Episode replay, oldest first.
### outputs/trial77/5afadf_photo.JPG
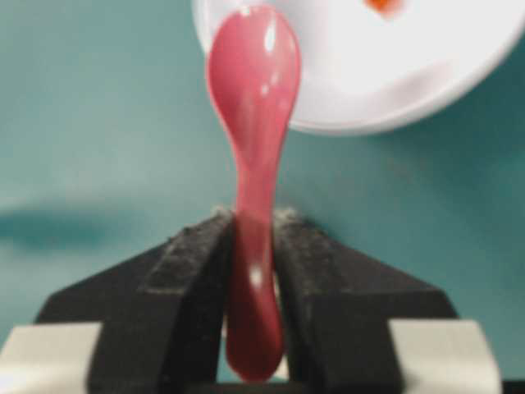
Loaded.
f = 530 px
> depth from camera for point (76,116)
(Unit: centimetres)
Point (76,116) appears at a camera distance of 38.3 centimetres.
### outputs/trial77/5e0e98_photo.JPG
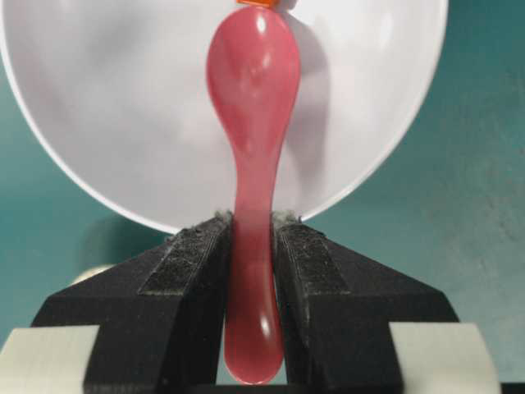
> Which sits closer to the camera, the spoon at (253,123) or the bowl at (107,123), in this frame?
In the comparison between the spoon at (253,123) and the bowl at (107,123), the closer to the camera is the spoon.
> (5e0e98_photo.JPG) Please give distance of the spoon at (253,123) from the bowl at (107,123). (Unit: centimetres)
The direct distance between the spoon at (253,123) and the bowl at (107,123) works out to 8.7 centimetres.
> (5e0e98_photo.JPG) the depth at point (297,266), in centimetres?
Point (297,266) is at a depth of 10.4 centimetres.
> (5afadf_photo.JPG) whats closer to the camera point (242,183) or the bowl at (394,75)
Of the bowl at (394,75) and point (242,183), the one nearer the lens is point (242,183).
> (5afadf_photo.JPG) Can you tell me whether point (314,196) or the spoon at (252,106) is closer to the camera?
When point (314,196) and the spoon at (252,106) are compared by distance to the camera, the closer is the spoon at (252,106).
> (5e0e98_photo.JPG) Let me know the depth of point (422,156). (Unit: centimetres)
Point (422,156) sits 24.0 centimetres from the camera.
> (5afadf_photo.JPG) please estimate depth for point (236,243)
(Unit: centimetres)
From the lens, point (236,243) is about 13.9 centimetres away.
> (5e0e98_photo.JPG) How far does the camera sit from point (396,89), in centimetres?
From where the picture was taken, point (396,89) is about 18.5 centimetres away.
